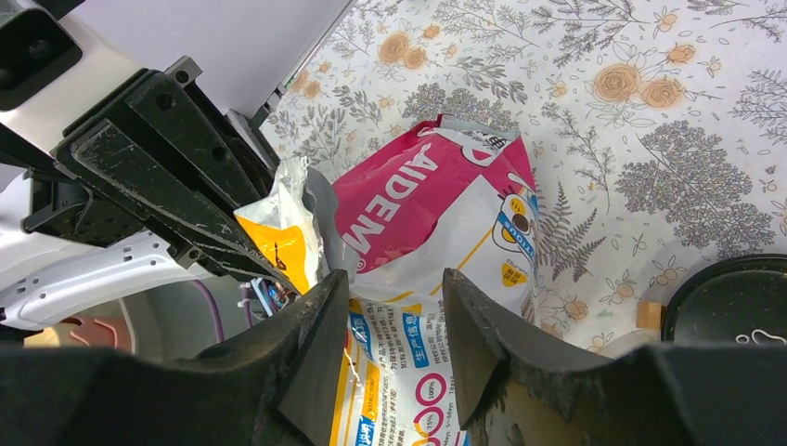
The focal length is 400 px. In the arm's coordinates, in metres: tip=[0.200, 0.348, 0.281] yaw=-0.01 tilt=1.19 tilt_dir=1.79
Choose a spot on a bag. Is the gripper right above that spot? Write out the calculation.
Bag: at (438, 208)
Spot straight below the gripper: (541, 309)
Offset right in the picture ≈ -0.016 m
Offset up in the picture ≈ 0.050 m
Picture right, in the arm's axes = (cos(yaw), sin(yaw)) = (cos(-0.01), sin(-0.01)) = (1.000, -0.010)
Picture up, in the arm's axes = (-sin(yaw), cos(yaw)) = (0.010, 1.000)
Move = offset right × picture right + offset up × picture up = -0.016 × (1.000, -0.010) + 0.050 × (0.010, 1.000) = (-0.015, 0.050) m
New position = tip + move = (0.200, 0.348) + (-0.015, 0.050) = (0.185, 0.398) m
Length of the move = √((-0.015)² + 0.050²) = 0.052 m
Lined up (within 0.02 m)? 0.052 ≥ 0.02, so no
